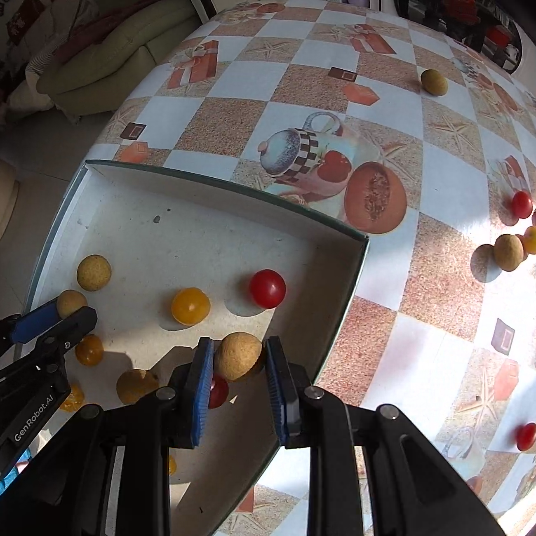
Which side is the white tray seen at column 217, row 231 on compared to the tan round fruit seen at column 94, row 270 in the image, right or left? Right
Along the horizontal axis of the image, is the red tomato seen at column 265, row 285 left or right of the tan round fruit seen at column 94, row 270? Right
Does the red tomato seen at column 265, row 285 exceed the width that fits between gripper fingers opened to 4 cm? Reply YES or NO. NO
